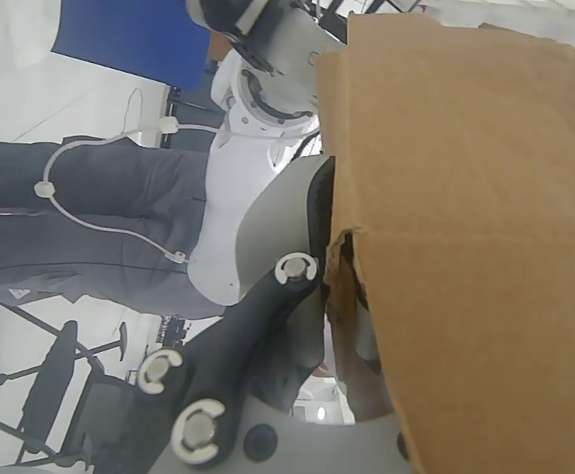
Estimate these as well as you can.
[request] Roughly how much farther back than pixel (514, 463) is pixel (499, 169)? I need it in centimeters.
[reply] around 2 centimetres
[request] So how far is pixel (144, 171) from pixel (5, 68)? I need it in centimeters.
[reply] around 55 centimetres
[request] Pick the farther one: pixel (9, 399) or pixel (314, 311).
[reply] pixel (9, 399)
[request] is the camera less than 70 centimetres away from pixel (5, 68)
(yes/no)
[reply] yes
